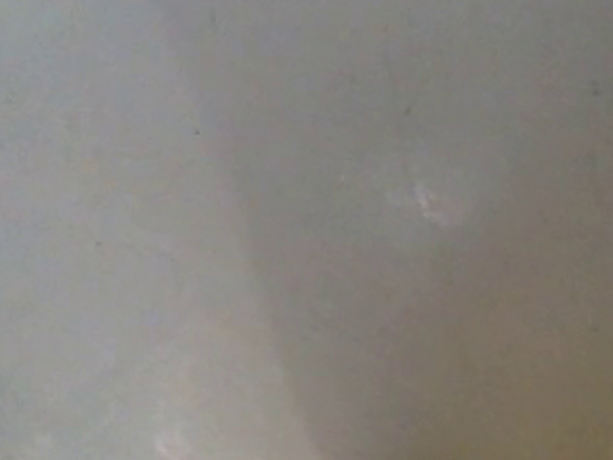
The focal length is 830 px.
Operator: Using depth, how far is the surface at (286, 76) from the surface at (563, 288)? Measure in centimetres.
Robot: Best guess: 2.9 centimetres.
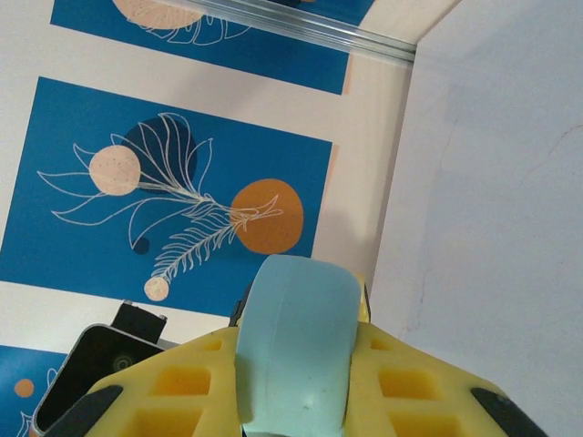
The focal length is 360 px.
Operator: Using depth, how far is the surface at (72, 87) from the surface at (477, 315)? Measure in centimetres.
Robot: Best guess: 82.0 centimetres.
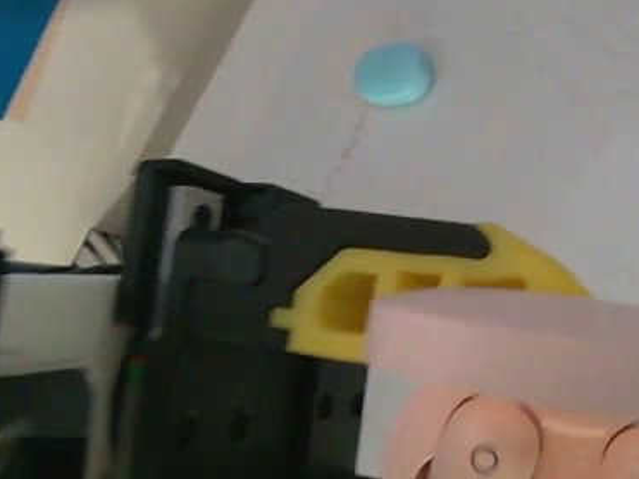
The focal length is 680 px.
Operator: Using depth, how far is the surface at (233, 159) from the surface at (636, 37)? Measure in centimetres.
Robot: Best guess: 35.1 centimetres.
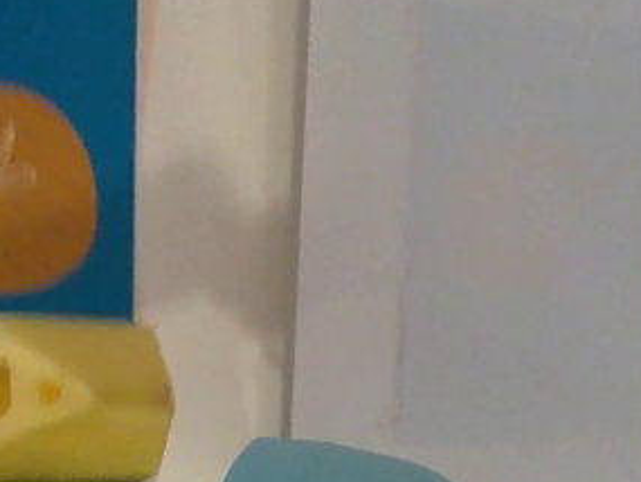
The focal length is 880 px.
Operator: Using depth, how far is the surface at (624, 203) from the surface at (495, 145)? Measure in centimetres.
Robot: Best guess: 10.5 centimetres.
